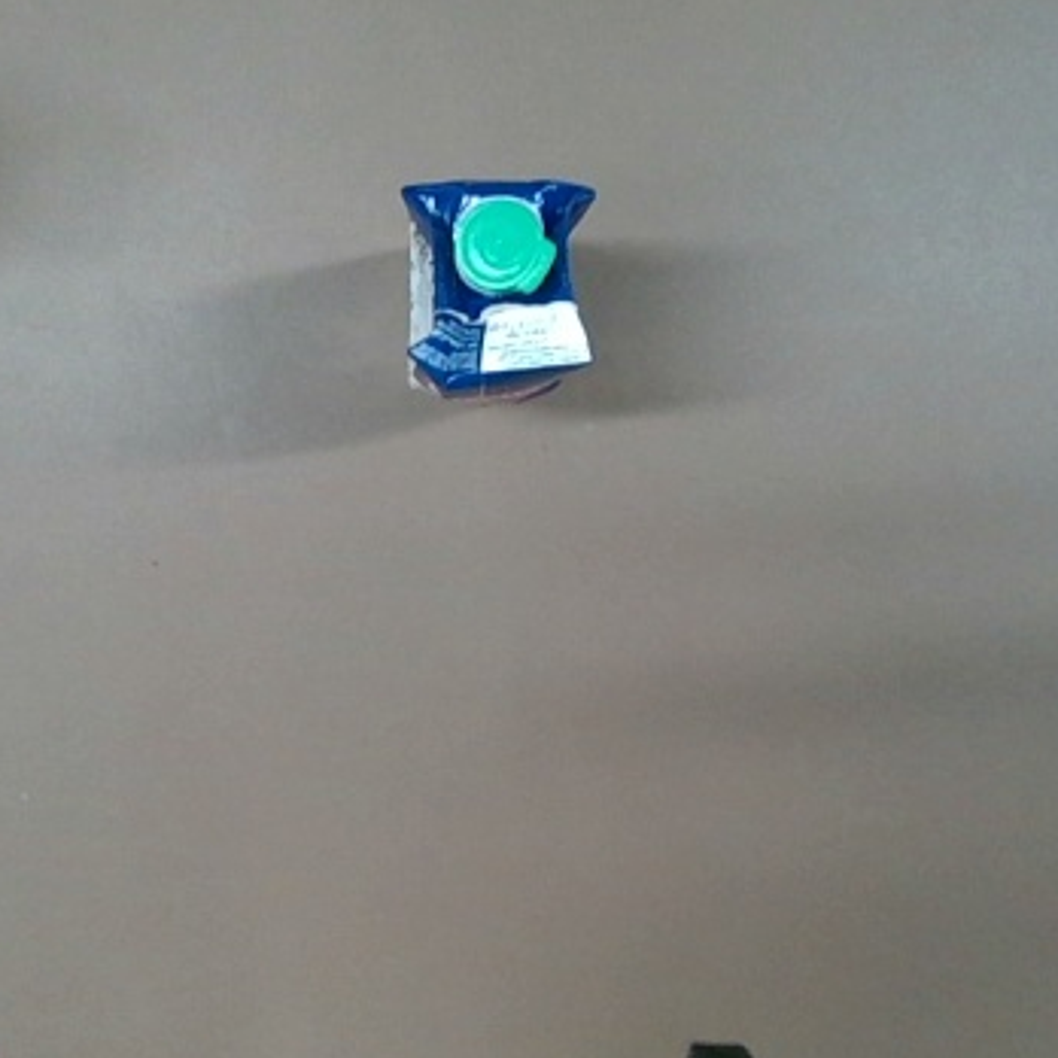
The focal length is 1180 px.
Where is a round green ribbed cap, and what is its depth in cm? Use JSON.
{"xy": [503, 247], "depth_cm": 40.6}
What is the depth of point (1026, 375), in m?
0.61
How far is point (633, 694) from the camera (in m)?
0.65
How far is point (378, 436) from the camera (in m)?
0.62
